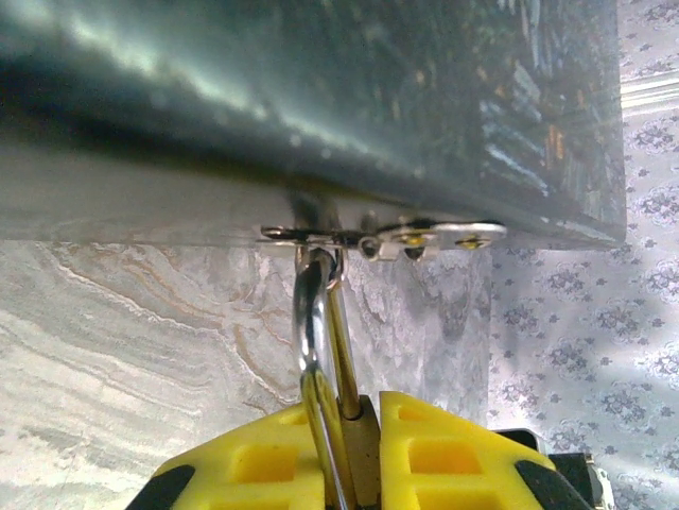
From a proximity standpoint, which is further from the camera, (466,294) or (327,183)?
(466,294)

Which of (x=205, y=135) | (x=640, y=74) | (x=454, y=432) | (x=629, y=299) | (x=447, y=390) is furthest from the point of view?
(x=640, y=74)

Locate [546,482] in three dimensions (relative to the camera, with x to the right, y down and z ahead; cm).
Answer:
(2.7, 3.1, 5.6)

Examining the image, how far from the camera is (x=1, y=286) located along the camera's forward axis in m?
0.092

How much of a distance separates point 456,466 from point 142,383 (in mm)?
95

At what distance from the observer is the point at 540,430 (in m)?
0.592

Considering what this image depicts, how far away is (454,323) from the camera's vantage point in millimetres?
420

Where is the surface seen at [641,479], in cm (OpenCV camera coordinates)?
(37.7, 28.4, 52.3)

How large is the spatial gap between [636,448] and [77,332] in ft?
2.171

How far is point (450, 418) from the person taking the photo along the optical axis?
0.075m

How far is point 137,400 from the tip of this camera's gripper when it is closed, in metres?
0.067

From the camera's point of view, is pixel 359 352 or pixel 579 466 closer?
pixel 579 466

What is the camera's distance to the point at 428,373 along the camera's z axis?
345mm

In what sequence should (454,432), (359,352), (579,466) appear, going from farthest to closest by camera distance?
(359,352) → (579,466) → (454,432)

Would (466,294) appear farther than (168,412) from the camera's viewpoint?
Yes

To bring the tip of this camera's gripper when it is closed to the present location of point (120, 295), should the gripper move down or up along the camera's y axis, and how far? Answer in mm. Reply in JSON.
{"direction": "up", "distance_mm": 24}

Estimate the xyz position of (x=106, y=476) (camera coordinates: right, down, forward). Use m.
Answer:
(-0.064, 0.060, 0.111)

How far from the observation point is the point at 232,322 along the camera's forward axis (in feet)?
0.506

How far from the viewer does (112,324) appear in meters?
0.114

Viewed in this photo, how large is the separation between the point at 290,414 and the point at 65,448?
6.8 cm

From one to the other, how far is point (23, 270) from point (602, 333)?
0.678m

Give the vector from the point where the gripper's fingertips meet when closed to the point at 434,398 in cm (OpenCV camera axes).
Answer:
(7.6, 8.8, 26.4)

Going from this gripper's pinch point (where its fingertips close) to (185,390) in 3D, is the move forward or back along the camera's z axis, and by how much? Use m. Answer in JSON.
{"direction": "forward", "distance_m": 0.042}

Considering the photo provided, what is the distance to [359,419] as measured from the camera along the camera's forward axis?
0.249ft

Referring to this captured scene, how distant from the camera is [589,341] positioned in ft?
1.964

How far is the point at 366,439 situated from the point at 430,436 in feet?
0.038
